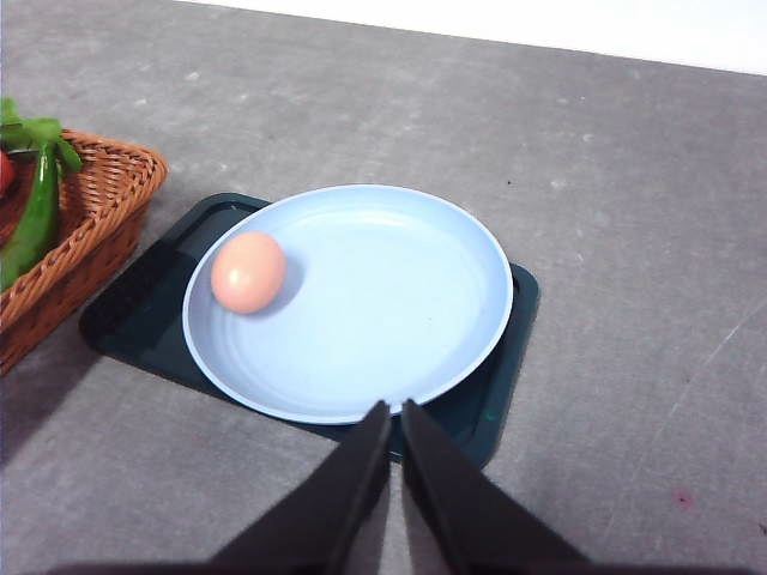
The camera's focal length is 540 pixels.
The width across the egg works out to 0.04 metres.
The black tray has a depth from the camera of 0.35 metres.
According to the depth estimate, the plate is 0.35 metres from the camera.
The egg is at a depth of 0.33 metres.
